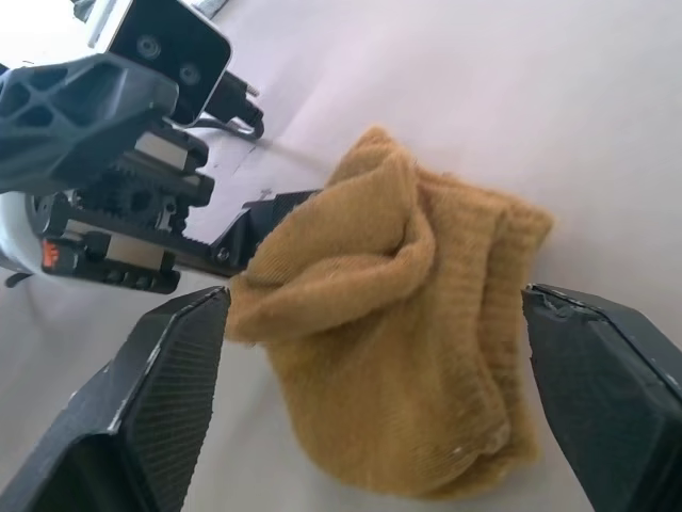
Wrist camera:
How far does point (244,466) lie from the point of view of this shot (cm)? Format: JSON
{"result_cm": 13.9}
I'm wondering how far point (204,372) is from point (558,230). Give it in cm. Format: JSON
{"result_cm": 11.0}
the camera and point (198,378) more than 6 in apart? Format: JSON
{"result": false}
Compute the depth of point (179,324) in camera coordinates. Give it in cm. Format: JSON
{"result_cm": 7.3}
